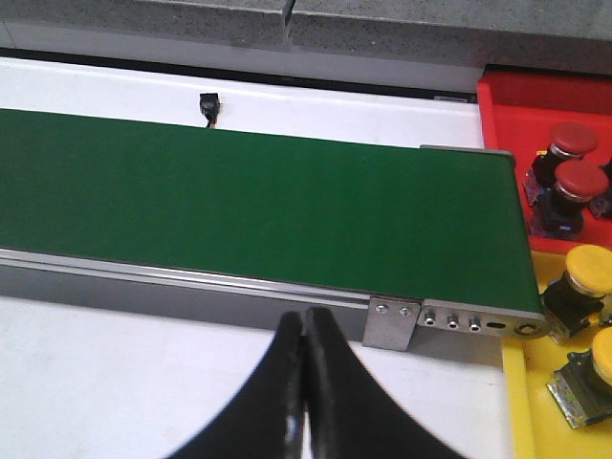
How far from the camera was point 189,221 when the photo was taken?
35.0 cm

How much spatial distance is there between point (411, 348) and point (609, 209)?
22.7 cm

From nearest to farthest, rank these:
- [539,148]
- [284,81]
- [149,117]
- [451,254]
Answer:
1. [451,254]
2. [539,148]
3. [149,117]
4. [284,81]

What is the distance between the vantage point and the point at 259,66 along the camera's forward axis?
574 mm

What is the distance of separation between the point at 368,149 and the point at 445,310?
15.6 centimetres

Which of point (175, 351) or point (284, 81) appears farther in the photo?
point (284, 81)

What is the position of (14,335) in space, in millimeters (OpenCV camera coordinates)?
(-224, 91, 370)

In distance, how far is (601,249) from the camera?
322 millimetres

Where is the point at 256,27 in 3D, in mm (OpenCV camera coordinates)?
(-50, -208, 515)

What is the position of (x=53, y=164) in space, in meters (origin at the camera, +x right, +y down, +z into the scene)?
(-0.206, -0.044, 0.391)

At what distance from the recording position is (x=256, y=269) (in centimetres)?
32.2

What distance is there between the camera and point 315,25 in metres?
0.504

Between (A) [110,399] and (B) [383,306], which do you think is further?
(A) [110,399]

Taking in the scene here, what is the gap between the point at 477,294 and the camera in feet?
1.012

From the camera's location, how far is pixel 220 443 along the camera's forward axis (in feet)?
0.208

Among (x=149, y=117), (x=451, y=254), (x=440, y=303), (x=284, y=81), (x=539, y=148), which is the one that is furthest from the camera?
(x=284, y=81)

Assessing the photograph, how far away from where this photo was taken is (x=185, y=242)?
337 millimetres

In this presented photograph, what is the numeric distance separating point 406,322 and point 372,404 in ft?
0.856

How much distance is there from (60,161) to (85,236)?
9.2cm

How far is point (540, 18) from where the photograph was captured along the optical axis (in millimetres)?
489

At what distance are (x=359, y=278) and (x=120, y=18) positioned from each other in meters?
0.426

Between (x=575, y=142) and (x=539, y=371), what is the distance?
0.187m

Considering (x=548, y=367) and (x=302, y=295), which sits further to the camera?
(x=548, y=367)
